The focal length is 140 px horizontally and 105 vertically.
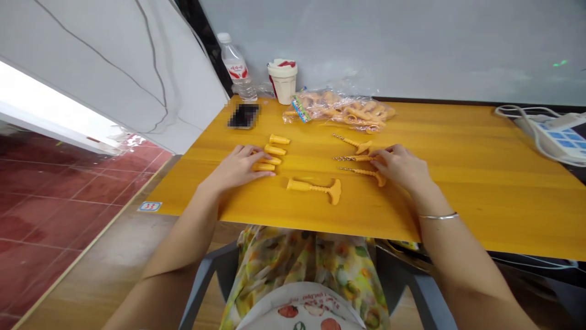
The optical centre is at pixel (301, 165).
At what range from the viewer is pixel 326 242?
0.448 m

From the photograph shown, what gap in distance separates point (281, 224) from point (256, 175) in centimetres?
14.1

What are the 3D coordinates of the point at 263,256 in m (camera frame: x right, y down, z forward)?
(-0.109, 0.349, 0.415)

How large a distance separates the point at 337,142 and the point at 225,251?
561 millimetres

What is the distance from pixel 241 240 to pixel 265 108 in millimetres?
636

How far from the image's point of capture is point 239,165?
0.898 feet

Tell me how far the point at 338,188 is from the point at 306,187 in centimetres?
7.6

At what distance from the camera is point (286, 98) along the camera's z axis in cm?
50.9

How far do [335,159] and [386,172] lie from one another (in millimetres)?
123

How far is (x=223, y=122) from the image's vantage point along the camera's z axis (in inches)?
18.79

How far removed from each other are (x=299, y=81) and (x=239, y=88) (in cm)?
21.5

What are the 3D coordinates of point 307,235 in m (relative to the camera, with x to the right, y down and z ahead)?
(0.020, 0.312, 0.480)

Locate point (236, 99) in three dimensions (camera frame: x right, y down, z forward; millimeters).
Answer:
(-257, -332, 566)

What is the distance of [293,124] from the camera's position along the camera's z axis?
48.0 cm

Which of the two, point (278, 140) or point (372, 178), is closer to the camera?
point (372, 178)

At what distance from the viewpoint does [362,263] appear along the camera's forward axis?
40.4 cm

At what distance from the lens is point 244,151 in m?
0.303

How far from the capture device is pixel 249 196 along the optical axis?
0.319 metres

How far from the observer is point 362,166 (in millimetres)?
363
